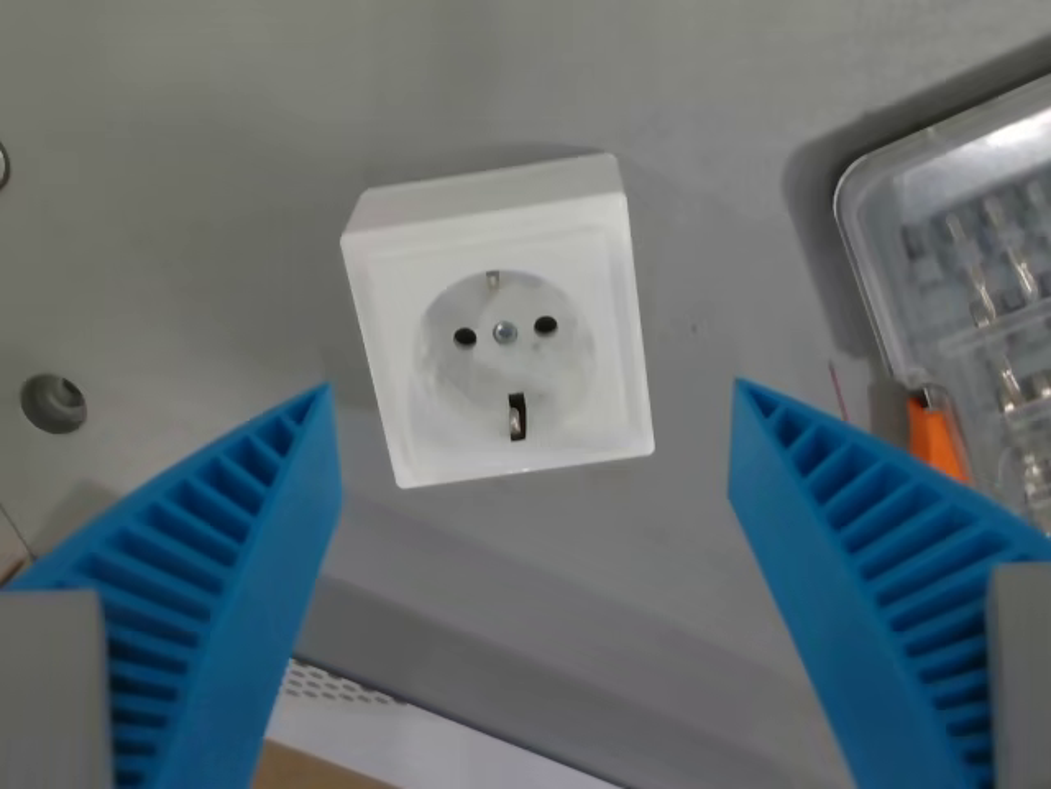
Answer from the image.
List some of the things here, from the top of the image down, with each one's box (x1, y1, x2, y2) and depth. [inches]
1. clear plastic case: [836, 77, 1051, 533]; 9.5 in
2. white power socket: [342, 155, 654, 488]; 9.1 in
3. orange plastic object: [906, 398, 971, 483]; 10.2 in

